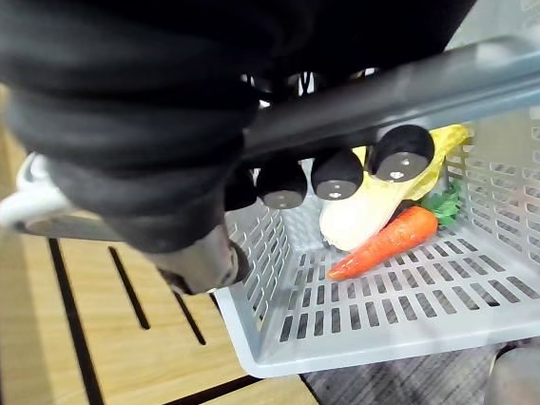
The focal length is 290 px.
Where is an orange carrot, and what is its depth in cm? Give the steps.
Position in the image: (415, 225)
Endpoints: (345, 278), (433, 212)
Size in the image = √((433 − 345)² + (278 − 212)²) = 110 px
Physical size ≈ 12.5 cm
Distance = focal length × physical size ÷ size in the image = 290 × 12.5 ÷ 110 = 33.0 cm
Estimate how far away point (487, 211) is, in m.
0.29
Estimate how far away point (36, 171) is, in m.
0.10
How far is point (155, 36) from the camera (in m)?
0.04
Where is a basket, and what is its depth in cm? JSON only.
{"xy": [502, 276], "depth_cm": 26.1}
